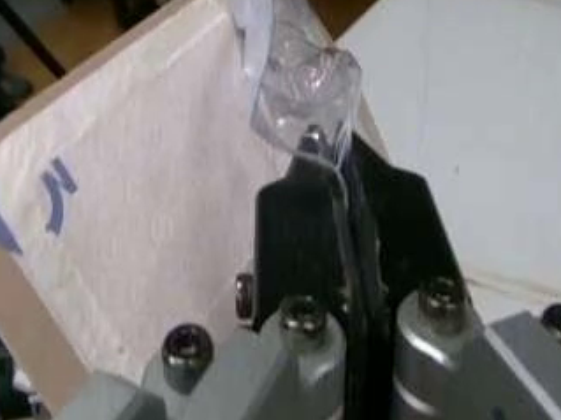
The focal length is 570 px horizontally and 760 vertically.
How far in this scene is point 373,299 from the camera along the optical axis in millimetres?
100

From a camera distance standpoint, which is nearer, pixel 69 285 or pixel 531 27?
pixel 69 285

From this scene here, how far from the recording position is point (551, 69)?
621mm

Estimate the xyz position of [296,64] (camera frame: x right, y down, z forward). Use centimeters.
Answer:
(0.4, -2.8, 14.2)

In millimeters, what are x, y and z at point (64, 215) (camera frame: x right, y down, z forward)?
(-60, 1, 157)

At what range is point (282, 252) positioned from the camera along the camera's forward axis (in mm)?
105

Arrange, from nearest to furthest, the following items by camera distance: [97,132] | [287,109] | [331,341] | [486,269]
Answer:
[331,341] < [287,109] < [97,132] < [486,269]

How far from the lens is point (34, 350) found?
151 millimetres

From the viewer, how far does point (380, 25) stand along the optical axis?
2.391ft

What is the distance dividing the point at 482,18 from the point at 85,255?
64.5cm

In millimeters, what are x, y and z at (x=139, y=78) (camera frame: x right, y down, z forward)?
(-43, -30, 170)

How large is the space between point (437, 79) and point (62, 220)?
0.563 m

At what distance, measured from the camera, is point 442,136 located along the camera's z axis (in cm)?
60.1

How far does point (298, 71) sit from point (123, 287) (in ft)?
0.219

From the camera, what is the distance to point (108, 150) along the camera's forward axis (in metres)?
0.163

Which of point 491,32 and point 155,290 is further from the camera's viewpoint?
point 491,32

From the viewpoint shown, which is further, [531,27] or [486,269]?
[531,27]

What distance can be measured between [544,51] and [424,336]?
632 millimetres

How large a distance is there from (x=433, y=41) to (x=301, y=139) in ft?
1.982

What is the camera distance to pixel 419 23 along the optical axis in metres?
0.715

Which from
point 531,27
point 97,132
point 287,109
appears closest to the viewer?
point 287,109

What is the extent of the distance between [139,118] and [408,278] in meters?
0.097

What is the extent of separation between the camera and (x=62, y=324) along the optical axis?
0.503ft
